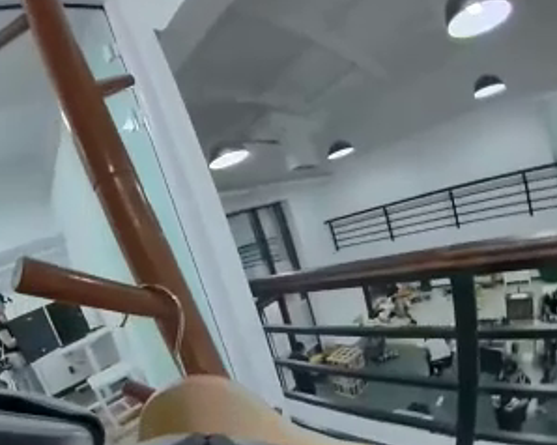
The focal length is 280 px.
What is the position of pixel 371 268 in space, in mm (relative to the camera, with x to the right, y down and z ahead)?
(308, 142, 939)

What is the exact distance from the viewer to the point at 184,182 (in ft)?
3.381

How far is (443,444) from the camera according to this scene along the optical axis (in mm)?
964

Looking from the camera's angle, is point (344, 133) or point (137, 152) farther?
point (344, 133)

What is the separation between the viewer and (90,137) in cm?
17.7

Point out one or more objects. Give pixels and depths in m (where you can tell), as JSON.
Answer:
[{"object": "coat rack", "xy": [99, 126], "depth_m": 0.181}, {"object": "clothes hanger", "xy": [236, 414]}]

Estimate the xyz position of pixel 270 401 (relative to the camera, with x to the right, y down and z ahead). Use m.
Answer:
(-0.006, 0.744, 1.045)

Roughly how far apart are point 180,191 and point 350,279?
682 millimetres

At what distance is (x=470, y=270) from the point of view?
2.328 feet

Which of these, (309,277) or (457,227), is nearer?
(309,277)

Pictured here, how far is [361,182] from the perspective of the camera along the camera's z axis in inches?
266.32

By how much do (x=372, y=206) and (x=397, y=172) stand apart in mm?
946

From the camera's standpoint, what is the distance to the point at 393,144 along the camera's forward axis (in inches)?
243.02

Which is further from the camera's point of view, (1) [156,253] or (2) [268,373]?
(2) [268,373]

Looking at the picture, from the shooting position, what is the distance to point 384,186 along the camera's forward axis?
21.521 feet

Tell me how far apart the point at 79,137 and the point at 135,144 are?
101.9 cm

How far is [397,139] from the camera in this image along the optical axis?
6098mm

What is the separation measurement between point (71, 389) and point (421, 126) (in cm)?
751.0
